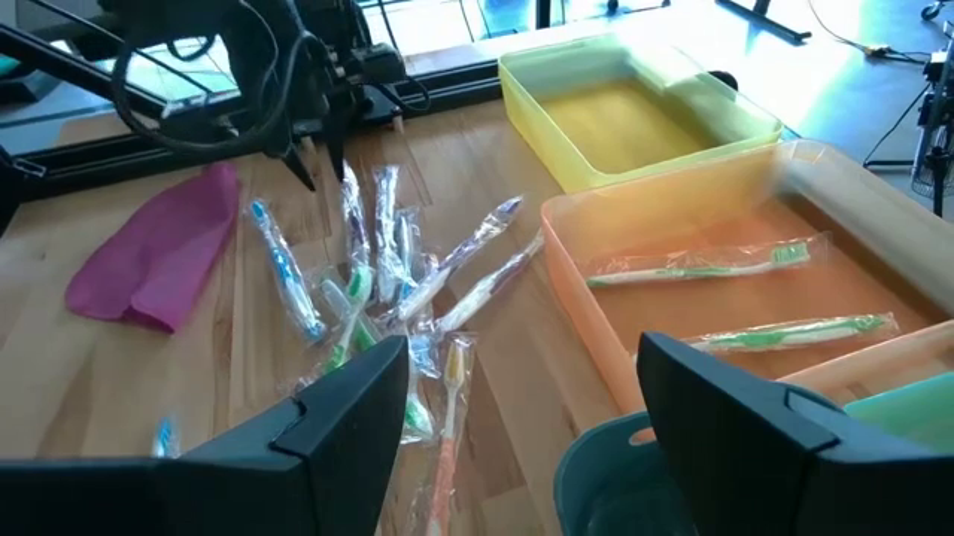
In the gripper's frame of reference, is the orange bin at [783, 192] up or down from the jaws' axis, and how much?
Down by 3.4 cm
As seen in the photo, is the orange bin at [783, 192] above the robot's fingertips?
Yes
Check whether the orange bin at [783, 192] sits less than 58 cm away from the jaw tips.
Yes
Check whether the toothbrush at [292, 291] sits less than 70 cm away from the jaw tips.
Yes
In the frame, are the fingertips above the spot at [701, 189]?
No
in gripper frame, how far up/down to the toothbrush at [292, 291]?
Down by 9.9 cm
